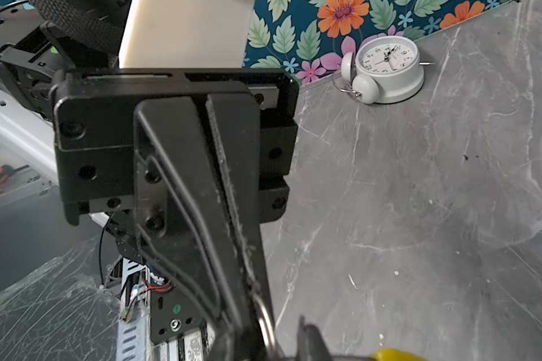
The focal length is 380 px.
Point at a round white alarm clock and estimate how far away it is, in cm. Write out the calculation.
Pixel: (384, 66)
Edges: (378, 38), (388, 103)
Span in pixels = sqrt((388 - 378)^2 + (103 - 38)^2) = 66 px
Physical span: about 11.5 cm
Distance = focal length * physical span / span in pixels = 380 * 11.5 / 66 = 66.2 cm
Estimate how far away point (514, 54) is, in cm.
63.5
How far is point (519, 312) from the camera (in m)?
0.384
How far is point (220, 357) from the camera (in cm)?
7.5
